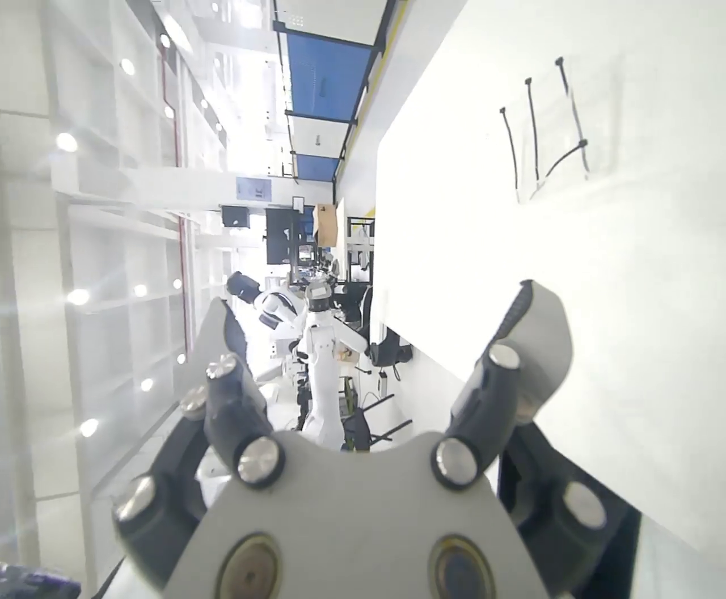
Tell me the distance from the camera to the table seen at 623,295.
20 centimetres
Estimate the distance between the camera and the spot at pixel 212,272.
561 centimetres
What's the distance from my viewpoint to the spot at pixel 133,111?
421 centimetres
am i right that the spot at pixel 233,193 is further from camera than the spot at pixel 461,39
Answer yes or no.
yes
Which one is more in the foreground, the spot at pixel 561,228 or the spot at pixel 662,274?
the spot at pixel 662,274
